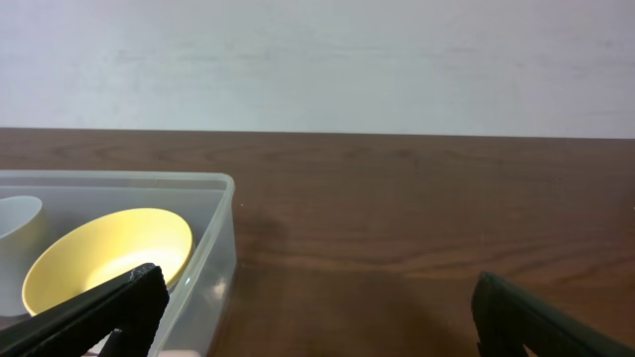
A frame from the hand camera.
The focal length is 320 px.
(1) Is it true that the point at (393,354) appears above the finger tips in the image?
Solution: No.
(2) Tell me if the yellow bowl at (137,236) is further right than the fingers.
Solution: no
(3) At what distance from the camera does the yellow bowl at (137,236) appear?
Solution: About 0.295 m from the camera.
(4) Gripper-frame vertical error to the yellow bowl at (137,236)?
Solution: Shift 0.101 m down.
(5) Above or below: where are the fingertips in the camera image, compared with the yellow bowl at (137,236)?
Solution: The fingertips appear below the yellow bowl at (137,236) in the camera image.
